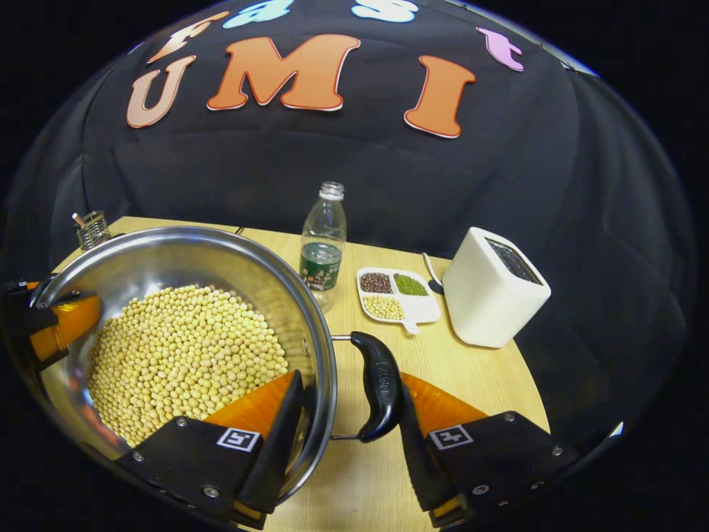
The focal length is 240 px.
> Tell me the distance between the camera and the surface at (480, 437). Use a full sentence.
Relative to the camera, the surface at (480, 437) sits at a depth of 5.6 cm.
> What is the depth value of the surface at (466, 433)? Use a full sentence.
In this image, the depth of the surface at (466, 433) is roughly 6.1 cm.
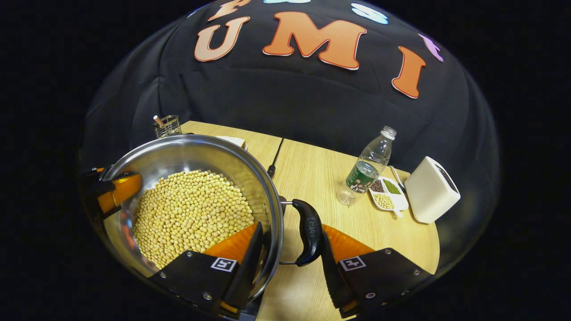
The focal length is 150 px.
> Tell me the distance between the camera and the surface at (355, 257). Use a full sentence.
Relative to the camera, the surface at (355, 257) sits at a depth of 6.9 cm.
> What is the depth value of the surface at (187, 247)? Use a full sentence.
In this image, the depth of the surface at (187, 247) is roughly 14.0 cm.
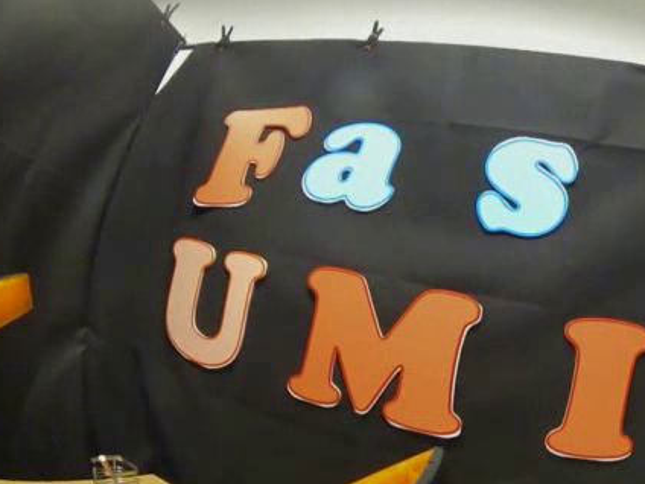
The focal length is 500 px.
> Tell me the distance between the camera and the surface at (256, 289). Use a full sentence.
Relative to the camera, the surface at (256, 289) sits at a depth of 102.6 cm.
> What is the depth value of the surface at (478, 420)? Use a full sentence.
In this image, the depth of the surface at (478, 420) is roughly 75.5 cm.
